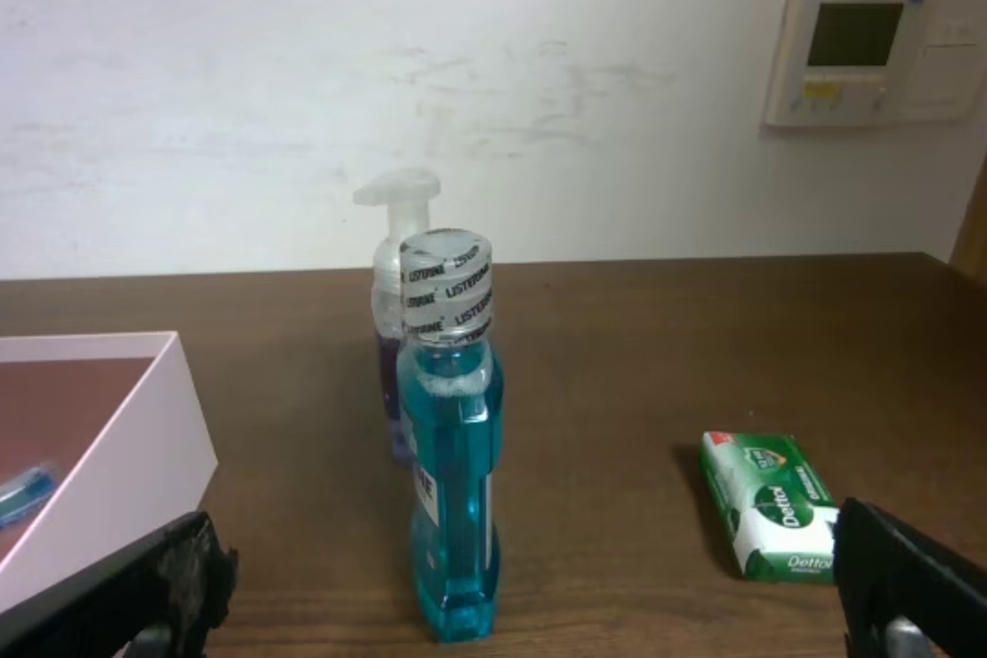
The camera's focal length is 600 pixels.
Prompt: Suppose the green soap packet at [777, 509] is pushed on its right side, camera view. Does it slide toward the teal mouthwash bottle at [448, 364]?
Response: Yes.

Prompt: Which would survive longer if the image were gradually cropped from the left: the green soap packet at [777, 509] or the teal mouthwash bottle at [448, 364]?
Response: The green soap packet.

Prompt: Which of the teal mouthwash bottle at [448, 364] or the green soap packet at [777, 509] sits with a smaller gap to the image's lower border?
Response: The green soap packet.

